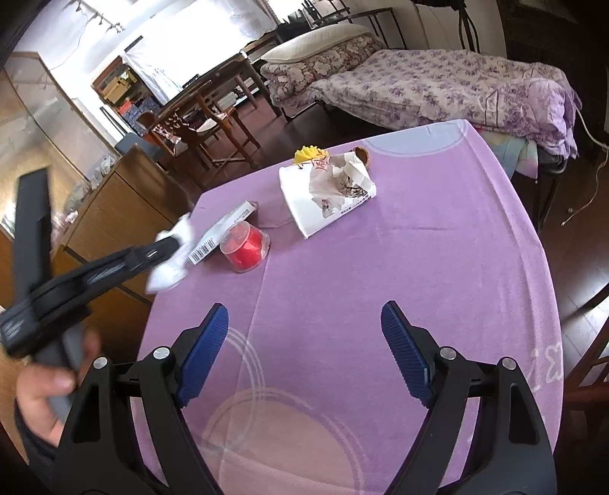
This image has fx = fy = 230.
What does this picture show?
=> A gripper with two blue-padded fingers is over a covered table holding a few small items, with a bed and a wooden chair in the room behind.
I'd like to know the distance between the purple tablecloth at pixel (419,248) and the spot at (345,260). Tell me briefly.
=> approx 6.5 cm
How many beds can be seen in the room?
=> There is one bed.
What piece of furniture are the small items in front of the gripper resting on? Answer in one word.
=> Table
